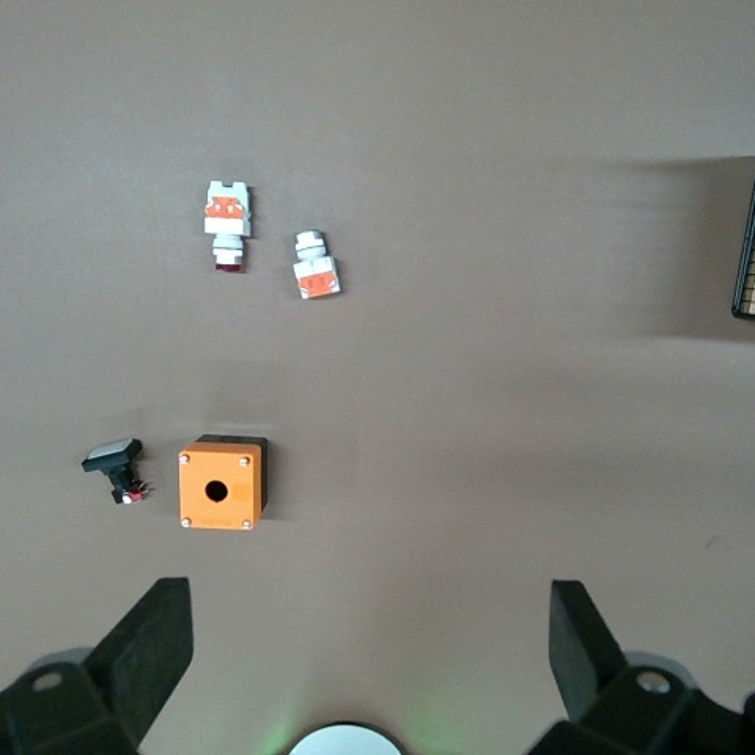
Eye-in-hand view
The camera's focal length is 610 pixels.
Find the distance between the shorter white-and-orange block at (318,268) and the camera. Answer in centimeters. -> 58.4 cm.
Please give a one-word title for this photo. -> Components
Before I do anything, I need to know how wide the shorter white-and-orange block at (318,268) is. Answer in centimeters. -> 3.7 cm.
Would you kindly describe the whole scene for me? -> A few small parts lie spread out on a plain greyish-brown surface, including two white-and-orange pieces, a small black piece and an orange box with a hole in it. Dark gripper fingers reach in from the bottom corners, with a round white object between them at the bottom edge. Part of a dark-edged object shows at the right edge.
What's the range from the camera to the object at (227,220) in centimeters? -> 57.6 cm.
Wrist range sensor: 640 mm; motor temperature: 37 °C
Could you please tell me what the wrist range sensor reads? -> 640 mm
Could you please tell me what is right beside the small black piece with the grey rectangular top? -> It is next to an orange box with a round black hole in its top.
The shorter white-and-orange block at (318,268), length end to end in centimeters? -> 6.1 cm.
